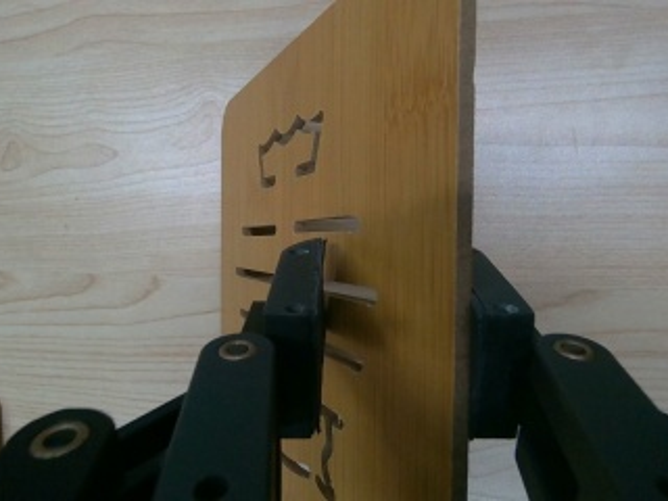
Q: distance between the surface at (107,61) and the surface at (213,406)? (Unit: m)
0.203 m
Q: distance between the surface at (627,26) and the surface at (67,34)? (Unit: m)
0.236 m
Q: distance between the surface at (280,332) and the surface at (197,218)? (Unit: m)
0.139 m
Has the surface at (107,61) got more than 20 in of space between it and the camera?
no
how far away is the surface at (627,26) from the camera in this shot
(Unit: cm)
15.9 cm
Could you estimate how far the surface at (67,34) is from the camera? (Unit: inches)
8.3 in
